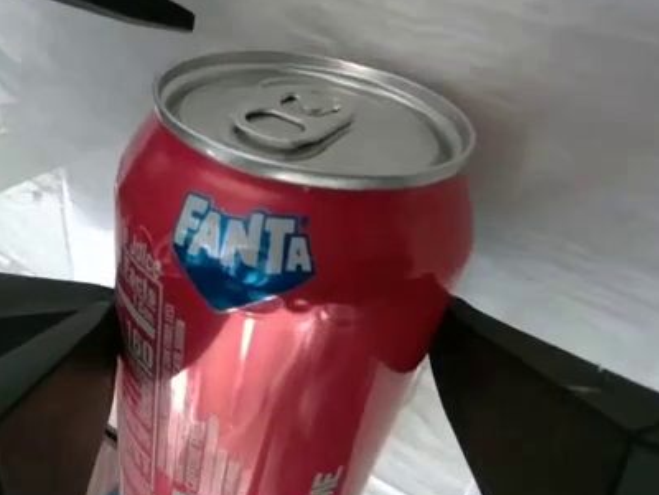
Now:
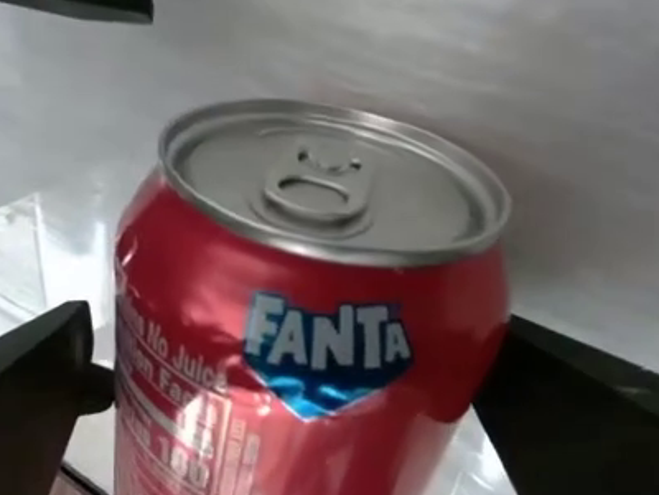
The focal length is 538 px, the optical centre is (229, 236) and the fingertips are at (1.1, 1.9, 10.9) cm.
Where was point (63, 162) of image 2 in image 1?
[87, 136]
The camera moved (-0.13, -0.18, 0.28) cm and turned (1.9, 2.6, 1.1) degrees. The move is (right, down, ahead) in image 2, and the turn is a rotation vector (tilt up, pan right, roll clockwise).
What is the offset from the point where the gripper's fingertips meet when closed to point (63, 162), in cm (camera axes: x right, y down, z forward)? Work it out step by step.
In image 1: (87, 136)
Lens distortion: small
Corrected for the turn = (87, 136) rotated by (-1.9, -2.6, -1.1) degrees = (60, 156)
Shift in y = 156 - 162 = -6 px, too small to triangulate
Estimated depth ≈ 17.4 cm
Right of the camera = (x - centre x) * depth / focal length = (63 - 229) * 17.4 / 538 = -5.4 cm
Down from the camera = (y - centre y) * depth / focal length = (162 - 236) * 17.4 / 538 = -2.4 cm
Offset = (right, down, depth) - fingertips = (-5.4, -2.4, 17.4) - (1.1, 1.9, 10.9) = (-6.5, -4.3, 6.5) cm
Between the fingers? no
